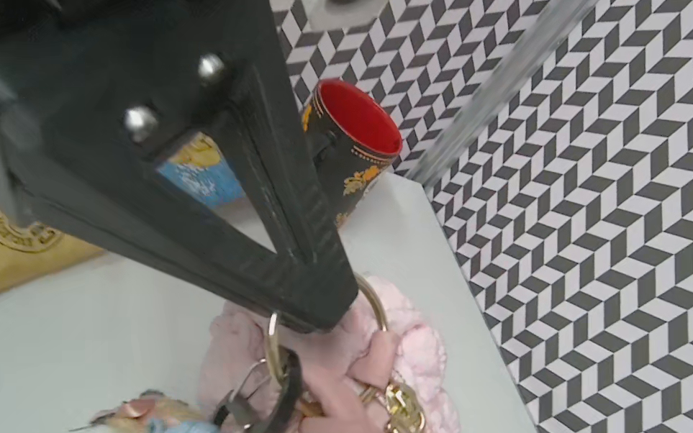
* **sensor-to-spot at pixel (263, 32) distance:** 117 mm.
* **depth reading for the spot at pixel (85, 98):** 85 mm.
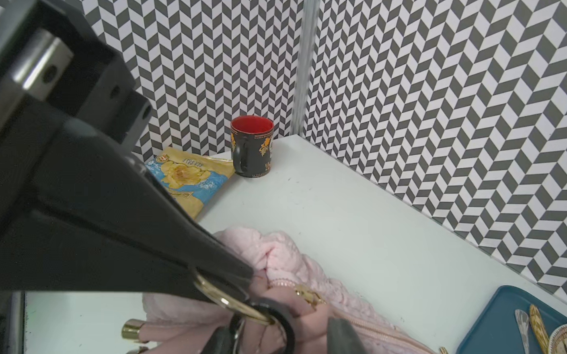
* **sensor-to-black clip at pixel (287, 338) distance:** 113 mm.
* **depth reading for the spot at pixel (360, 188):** 682 mm.
